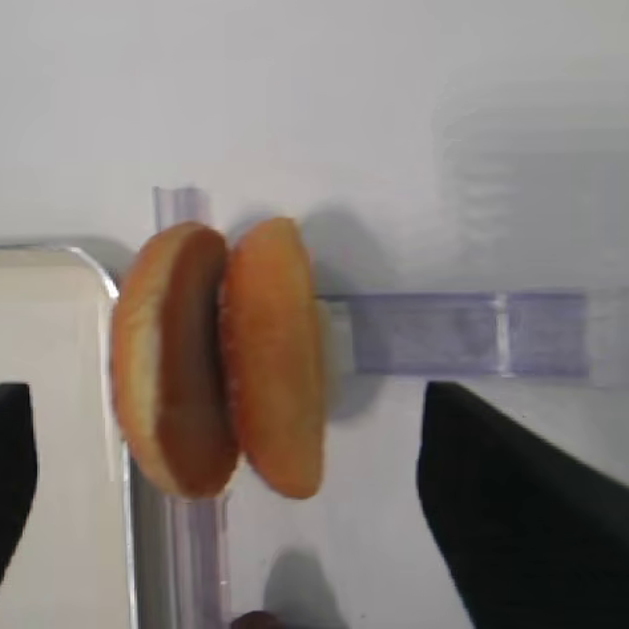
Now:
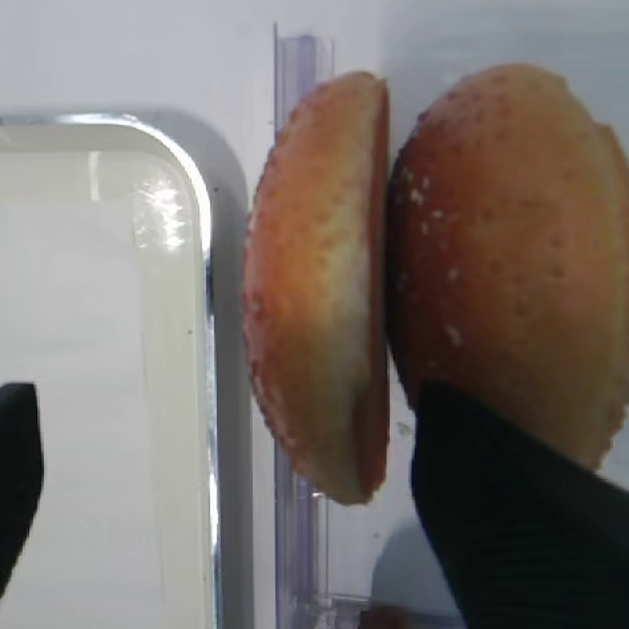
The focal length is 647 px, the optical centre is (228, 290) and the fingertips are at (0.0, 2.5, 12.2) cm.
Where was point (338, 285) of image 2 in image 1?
[141, 349]
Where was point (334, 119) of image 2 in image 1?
[153, 254]
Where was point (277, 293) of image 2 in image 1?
[119, 357]
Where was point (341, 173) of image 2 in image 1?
[148, 286]
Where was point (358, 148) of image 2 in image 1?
[161, 271]
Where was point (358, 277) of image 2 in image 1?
[152, 345]
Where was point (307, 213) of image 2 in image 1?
[128, 309]
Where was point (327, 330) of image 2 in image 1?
[135, 375]
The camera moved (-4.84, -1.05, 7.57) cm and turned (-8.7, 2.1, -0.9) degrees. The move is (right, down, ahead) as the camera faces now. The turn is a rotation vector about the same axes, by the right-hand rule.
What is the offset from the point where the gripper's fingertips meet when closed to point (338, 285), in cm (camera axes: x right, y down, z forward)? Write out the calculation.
In image 1: (141, 349)
Lens distortion: small
With the camera's turn undone = (141, 349) rotated by (8.7, -2.1, 0.9) degrees = (117, 249)
Parallax in x = 117 - 338 = -221 px
Pixels from centre = 117 - 228 = -111 px
Depth = (focal length · move right - pixels from centre · move ahead) / parallax = (647 · (-4.84) - (-111) · 7.57) / (-221) = (-3131.48 - (-840.27)) / (-221) = -2291.21 / (-221) = 10.4 cm
Right of the camera = (x - centre x) · depth / focal length = (338 - 228) · 10.4 / 647 = 1.8 cm
Down from the camera = (y - centre y) · depth / focal length = (285 - 290) · 10.4 / 647 = -0.1 cm
Offset = (right, down, depth) - fingertips = (1.8, -0.1, 10.4) - (0.0, 2.5, 12.2) = (1.8, -2.6, -1.8) cm
Between the fingers? no
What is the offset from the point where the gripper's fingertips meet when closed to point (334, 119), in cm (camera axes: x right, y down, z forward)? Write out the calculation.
In image 1: (153, 254)
Lens distortion: small
With the camera's turn undone = (153, 254) rotated by (8.7, -2.1, 0.9) degrees = (128, 152)
Parallax in x = 128 - 334 = -206 px
Pixels from centre = 128 - 228 = -100 px
Depth = (focal length · move right - pixels from centre · move ahead) / parallax = (647 · (-4.84) - (-100) · 7.57) / (-206) = (-3131.48 - (-757)) / (-206) = -2374.48 / (-206) = 11.5 cm
Right of the camera = (x - centre x) · depth / focal length = (334 - 228) · 11.5 / 647 = 1.9 cm
Down from the camera = (y - centre y) · depth / focal length = (119 - 290) · 11.5 / 647 = -3.0 cm
Offset = (right, down, depth) - fingertips = (1.9, -3.0, 11.5) - (0.0, 2.5, 12.2) = (1.9, -5.5, -0.7) cm
Between the fingers? no
